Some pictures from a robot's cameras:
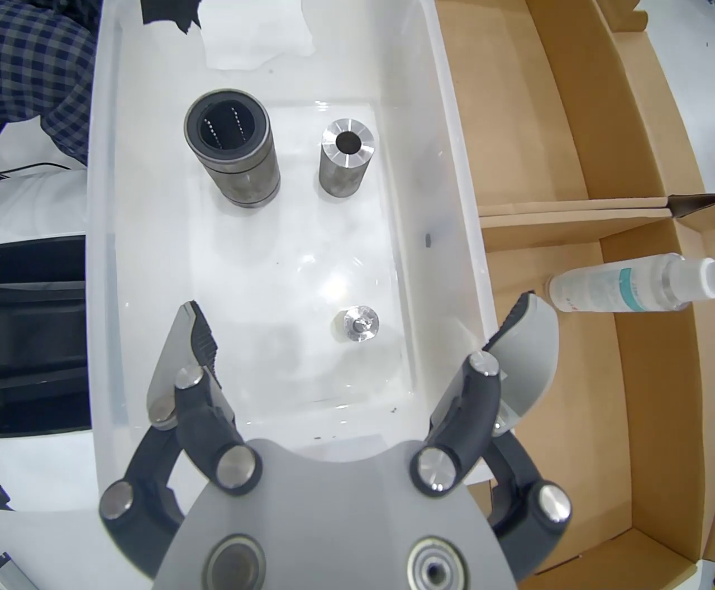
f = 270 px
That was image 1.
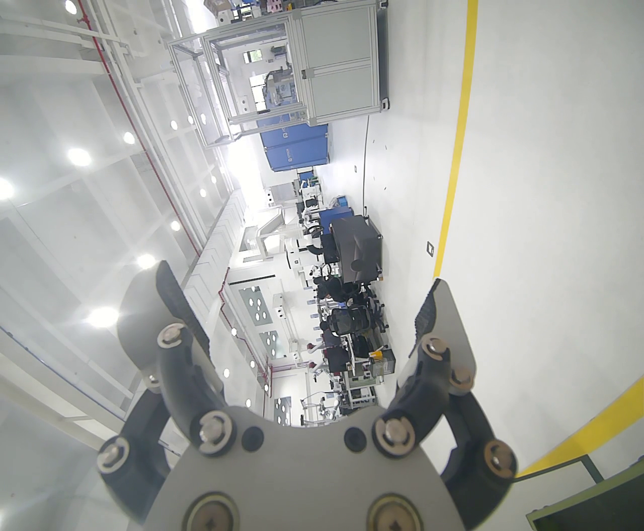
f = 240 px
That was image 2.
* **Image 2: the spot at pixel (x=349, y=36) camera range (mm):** 1737
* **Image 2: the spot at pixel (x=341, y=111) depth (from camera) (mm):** 2058
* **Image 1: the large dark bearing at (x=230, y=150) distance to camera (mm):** 159
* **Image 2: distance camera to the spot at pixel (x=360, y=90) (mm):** 1968
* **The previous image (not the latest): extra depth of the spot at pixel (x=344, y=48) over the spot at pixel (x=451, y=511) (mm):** 144
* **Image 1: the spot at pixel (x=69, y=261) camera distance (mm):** 465
